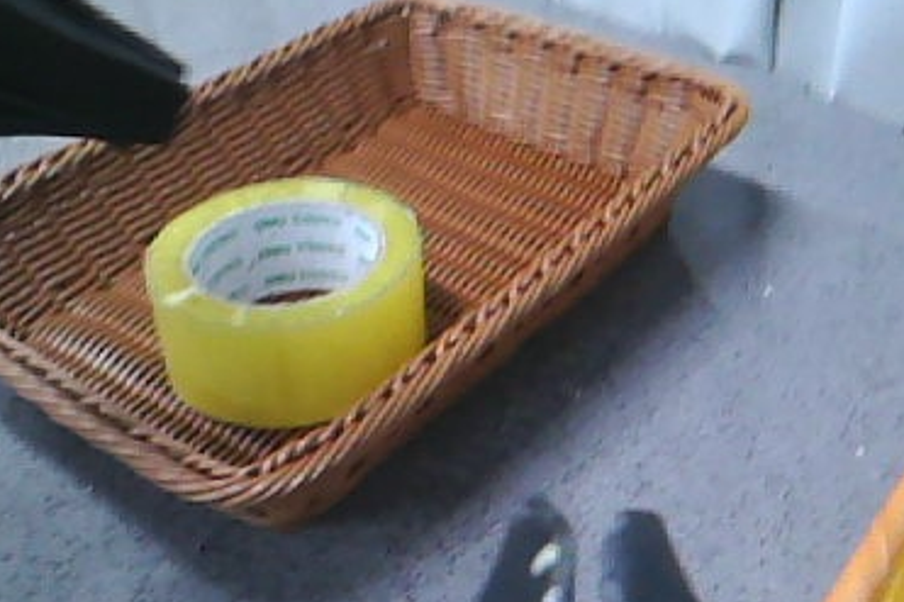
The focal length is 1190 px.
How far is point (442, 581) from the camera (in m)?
0.431
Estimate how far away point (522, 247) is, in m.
0.579
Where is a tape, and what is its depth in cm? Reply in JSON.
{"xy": [252, 269], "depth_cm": 52.3}
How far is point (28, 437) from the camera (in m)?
0.490
